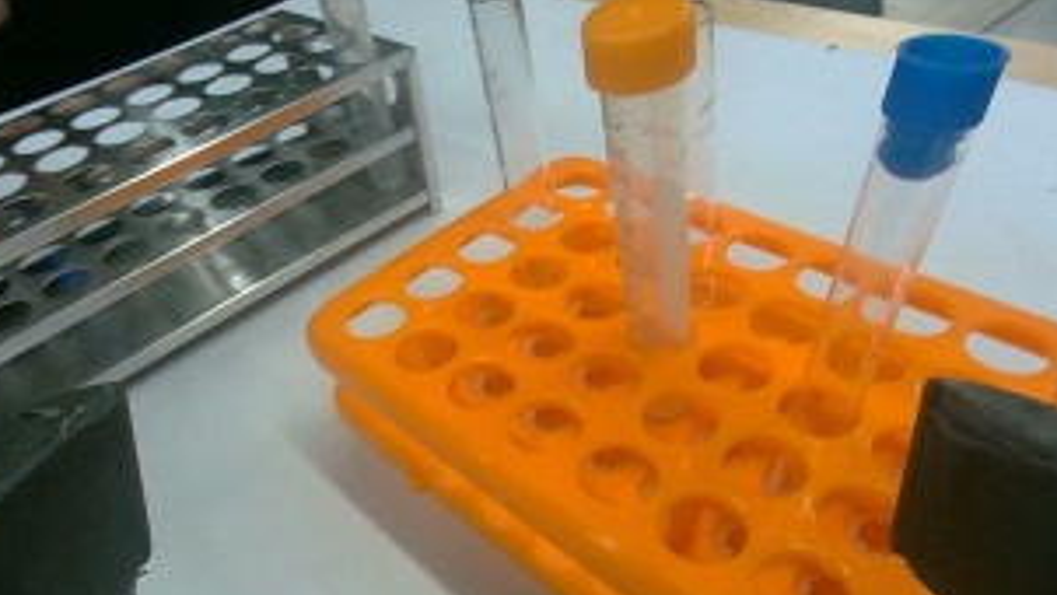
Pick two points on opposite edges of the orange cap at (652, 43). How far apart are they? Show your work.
Physical size ≈ 2.0 cm
Edges: (586, 43), (694, 43)
Size in pixels = 694 - 586 = 108 px
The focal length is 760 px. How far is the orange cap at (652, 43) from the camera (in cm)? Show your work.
Distance = focal length * physical size / size in pixels = 760 * 2.0 / 108 = 14.1 cm
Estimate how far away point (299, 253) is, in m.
0.31
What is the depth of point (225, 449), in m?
0.26
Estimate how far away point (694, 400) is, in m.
0.18
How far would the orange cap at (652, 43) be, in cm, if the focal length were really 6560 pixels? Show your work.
Distance = focal length * physical size / size in pixels = 6560 * 2.0 / 108 = 121.5 cm
